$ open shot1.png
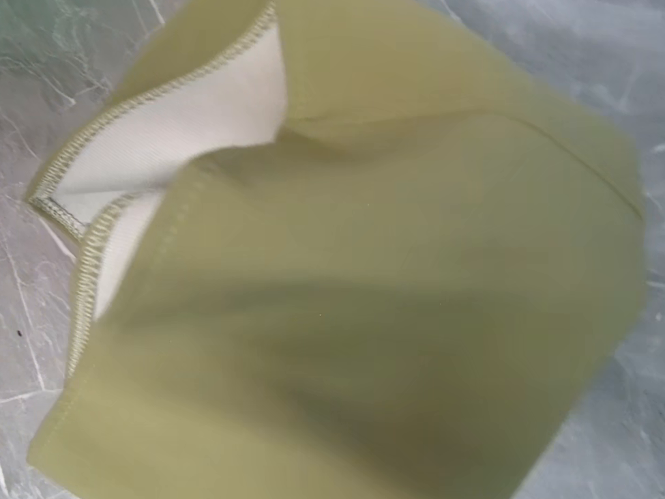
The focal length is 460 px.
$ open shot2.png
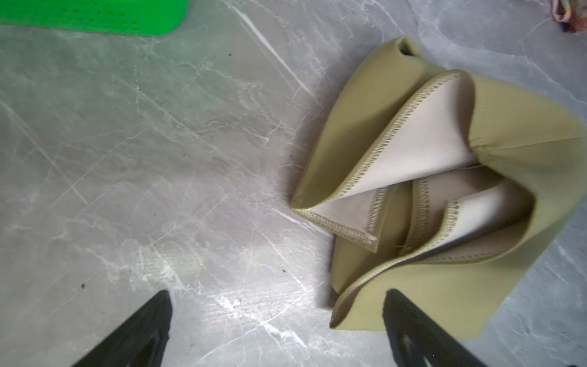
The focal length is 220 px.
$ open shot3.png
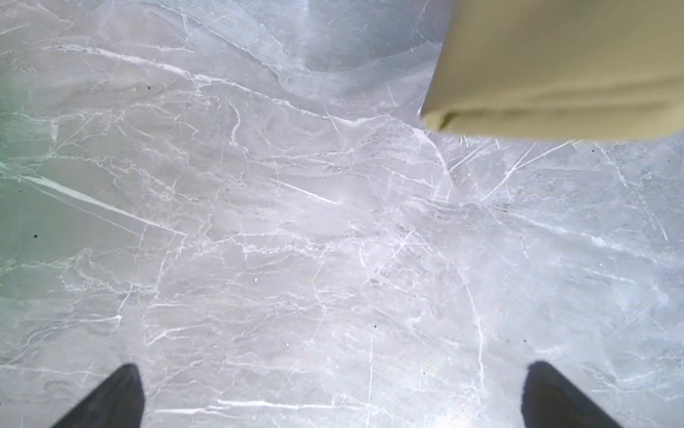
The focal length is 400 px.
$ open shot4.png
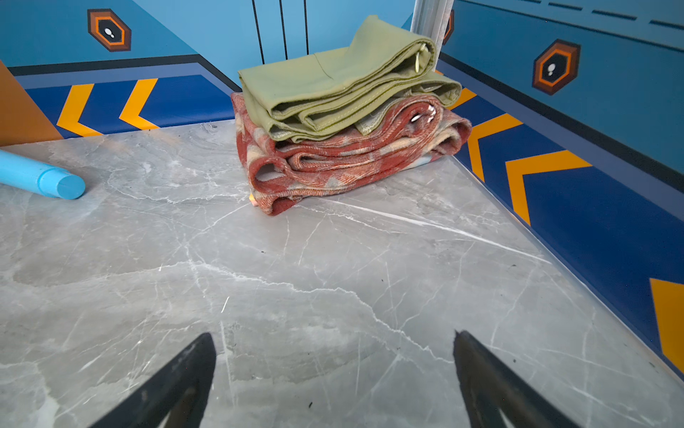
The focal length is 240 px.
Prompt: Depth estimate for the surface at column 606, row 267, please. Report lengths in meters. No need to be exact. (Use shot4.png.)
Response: 0.23 meters

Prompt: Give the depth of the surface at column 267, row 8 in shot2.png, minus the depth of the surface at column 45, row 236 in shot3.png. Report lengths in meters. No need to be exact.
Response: -0.08 meters

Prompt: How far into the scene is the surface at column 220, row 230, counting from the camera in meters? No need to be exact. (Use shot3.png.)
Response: 0.33 meters

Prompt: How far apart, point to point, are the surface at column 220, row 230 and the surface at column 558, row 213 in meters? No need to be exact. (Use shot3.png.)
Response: 0.32 meters

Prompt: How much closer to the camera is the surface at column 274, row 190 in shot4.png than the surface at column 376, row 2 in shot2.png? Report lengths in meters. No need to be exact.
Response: 0.04 meters

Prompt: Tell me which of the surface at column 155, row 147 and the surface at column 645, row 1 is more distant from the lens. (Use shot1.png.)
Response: The surface at column 645, row 1

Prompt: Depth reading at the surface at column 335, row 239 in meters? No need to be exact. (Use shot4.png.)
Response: 0.23 meters

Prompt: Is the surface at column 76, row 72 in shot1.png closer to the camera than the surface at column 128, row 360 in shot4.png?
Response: No

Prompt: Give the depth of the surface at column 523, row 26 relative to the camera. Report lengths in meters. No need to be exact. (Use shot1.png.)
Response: 0.26 meters

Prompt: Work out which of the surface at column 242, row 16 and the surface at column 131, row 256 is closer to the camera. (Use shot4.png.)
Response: The surface at column 131, row 256

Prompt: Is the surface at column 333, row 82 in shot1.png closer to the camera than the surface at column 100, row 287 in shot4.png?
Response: Yes

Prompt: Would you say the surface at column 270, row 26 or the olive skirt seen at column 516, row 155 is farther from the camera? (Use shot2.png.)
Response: The surface at column 270, row 26

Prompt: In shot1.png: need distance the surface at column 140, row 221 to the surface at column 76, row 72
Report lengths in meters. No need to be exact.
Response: 0.18 meters

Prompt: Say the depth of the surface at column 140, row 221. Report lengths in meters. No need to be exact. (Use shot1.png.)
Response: 0.13 meters

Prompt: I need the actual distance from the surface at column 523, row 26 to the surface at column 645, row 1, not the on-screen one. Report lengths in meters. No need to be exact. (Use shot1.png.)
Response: 0.06 meters

